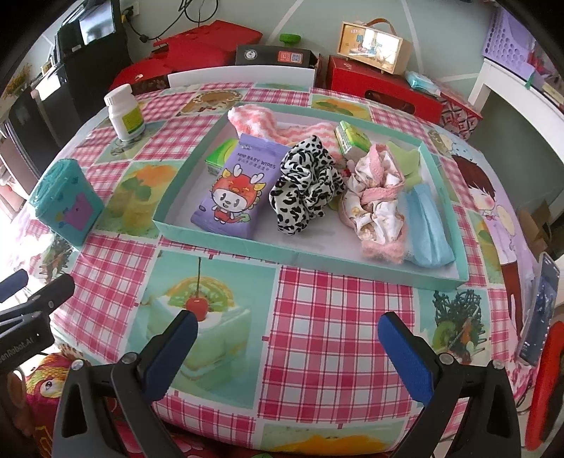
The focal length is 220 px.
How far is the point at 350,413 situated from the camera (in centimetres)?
12.0

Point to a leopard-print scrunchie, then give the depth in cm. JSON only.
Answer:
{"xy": [307, 185], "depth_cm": 15.5}

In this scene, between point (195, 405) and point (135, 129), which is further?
point (135, 129)

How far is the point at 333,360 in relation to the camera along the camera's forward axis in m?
0.14

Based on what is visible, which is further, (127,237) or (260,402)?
(127,237)

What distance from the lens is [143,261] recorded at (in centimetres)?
17.5

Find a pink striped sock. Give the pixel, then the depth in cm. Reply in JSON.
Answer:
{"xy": [268, 127], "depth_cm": 21.1}

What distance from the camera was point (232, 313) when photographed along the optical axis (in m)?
0.16

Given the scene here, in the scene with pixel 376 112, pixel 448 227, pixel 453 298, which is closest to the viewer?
pixel 453 298

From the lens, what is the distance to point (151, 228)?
0.631 feet

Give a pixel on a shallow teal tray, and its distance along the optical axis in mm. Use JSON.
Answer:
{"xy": [226, 238], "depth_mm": 155}

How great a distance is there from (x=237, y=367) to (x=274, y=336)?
0.120ft

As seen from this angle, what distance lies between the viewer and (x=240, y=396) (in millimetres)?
125

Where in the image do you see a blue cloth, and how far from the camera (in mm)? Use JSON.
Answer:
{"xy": [428, 229], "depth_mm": 173}

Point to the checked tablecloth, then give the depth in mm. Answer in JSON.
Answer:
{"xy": [335, 317], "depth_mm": 159}

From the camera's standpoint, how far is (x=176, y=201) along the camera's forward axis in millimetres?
193

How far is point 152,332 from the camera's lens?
14.2cm

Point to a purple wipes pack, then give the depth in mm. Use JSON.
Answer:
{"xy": [234, 190], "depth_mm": 176}

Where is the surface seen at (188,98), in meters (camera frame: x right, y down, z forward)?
(-0.206, -0.317, 0.340)

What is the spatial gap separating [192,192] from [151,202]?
2.11 inches

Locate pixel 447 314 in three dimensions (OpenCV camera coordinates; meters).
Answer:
(0.156, 0.064, 0.159)

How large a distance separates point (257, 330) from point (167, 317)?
7.4 cm
